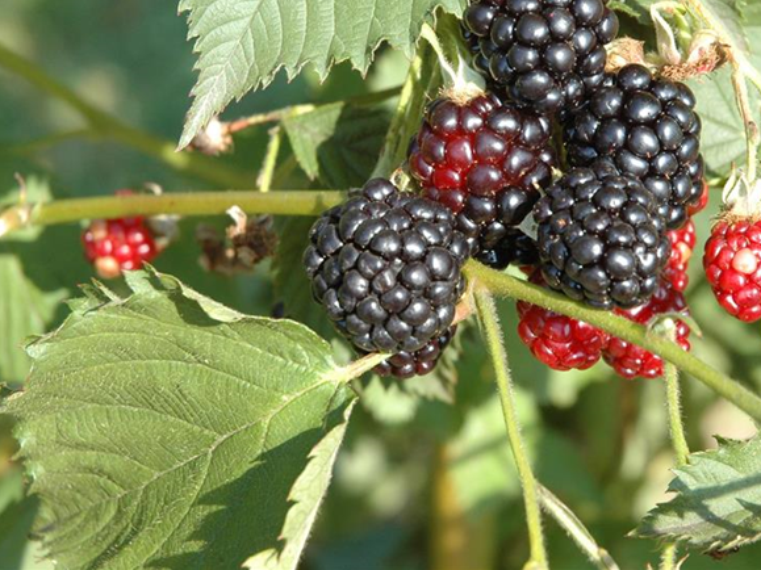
For my lab report, what is the width of the partially ripe berry seen at <483, 163>?
A. 11.3 centimetres
B. 2.0 centimetres
C. 3.5 centimetres
D. 6.3 centimetres
Answer: B.
I want to know how far the green stem seen at <709, 380> is from the camera.
A. 10.6 centimetres
B. 25.3 centimetres
C. 6.9 centimetres
D. 16.4 centimetres
Answer: B.
